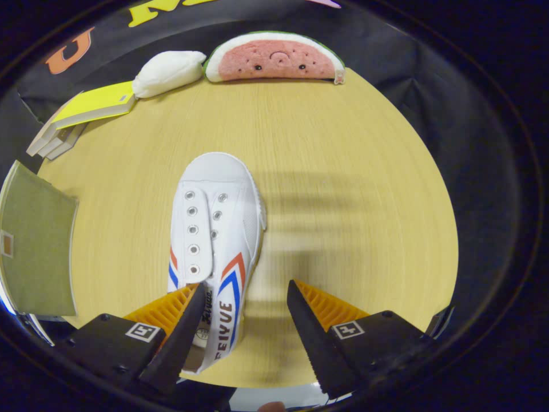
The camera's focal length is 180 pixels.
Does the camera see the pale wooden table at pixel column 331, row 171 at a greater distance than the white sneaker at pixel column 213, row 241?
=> Yes.
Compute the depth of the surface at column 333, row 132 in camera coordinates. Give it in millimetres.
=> Depth: 234 mm.
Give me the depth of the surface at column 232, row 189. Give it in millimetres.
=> Estimated at 161 mm.
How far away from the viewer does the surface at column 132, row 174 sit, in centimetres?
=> Depth: 21.3 cm.
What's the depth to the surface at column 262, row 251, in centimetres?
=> Its depth is about 17.6 cm.
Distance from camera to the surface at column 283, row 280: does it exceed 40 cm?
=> No.
